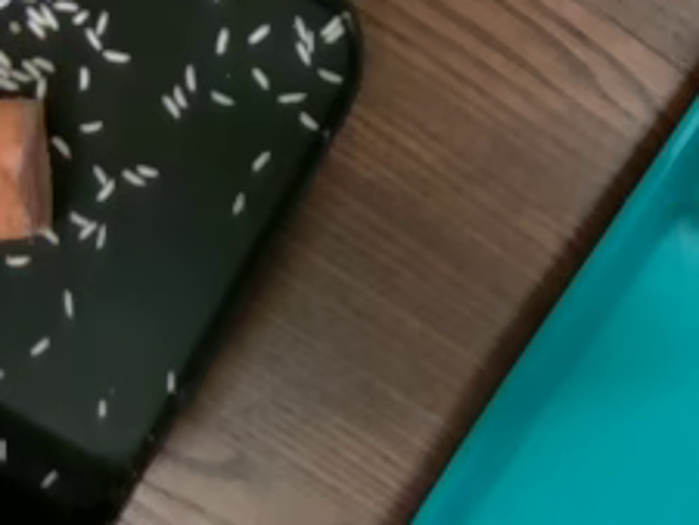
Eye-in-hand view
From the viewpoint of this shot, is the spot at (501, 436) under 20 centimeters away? no
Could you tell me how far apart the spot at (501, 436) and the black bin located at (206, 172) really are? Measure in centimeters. I get 11.1 centimeters.
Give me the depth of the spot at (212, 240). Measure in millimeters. I'd estimate 291 millimeters.
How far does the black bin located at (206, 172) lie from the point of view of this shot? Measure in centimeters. Approximately 28.7 centimeters.
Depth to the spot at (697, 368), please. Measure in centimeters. 27.4 centimeters, roughly.
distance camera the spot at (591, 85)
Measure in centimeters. 26.8 centimeters, roughly.
